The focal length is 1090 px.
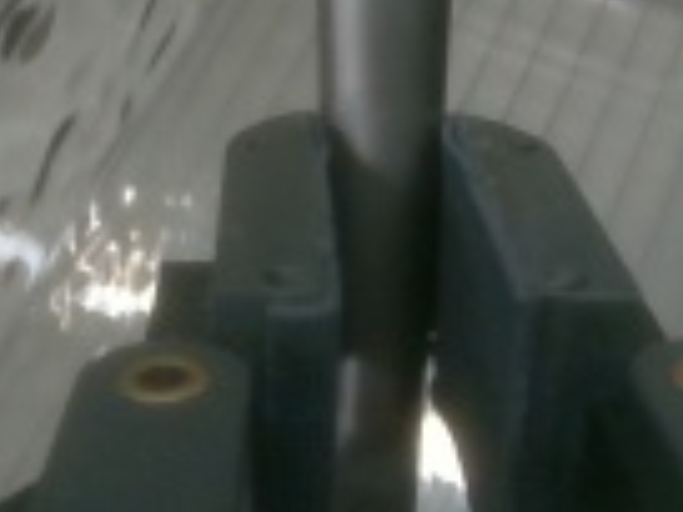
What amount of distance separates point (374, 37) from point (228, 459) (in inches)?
1.57

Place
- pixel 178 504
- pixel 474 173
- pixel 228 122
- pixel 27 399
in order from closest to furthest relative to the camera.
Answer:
pixel 178 504
pixel 474 173
pixel 27 399
pixel 228 122

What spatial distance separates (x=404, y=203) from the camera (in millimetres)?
95

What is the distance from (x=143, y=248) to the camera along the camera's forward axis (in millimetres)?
248

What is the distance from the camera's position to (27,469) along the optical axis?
0.761ft

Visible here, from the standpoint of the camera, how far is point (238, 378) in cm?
7.2

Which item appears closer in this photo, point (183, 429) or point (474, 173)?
point (183, 429)

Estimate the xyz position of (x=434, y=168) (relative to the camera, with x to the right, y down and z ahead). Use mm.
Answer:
(8, -8, 95)

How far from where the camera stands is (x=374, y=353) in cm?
9.8

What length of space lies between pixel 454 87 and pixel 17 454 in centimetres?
13.0

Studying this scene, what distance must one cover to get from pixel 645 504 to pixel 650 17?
22.0 centimetres

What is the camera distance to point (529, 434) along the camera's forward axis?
3.08 inches

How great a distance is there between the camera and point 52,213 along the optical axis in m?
0.24

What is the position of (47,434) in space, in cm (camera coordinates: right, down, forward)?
(-6.3, 3.8, 23.4)

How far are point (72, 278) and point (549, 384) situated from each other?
184 mm

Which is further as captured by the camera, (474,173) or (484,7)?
(484,7)

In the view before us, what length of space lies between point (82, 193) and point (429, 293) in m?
0.17

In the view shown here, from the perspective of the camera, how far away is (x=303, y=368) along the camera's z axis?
7.5 centimetres

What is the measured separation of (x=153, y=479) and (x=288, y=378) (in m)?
0.01

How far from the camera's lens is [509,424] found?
0.08 meters

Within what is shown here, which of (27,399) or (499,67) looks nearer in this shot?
(27,399)

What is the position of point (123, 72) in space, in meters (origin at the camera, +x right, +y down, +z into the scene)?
(-0.049, -0.041, 0.241)

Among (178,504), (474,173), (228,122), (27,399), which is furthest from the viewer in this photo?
(228,122)
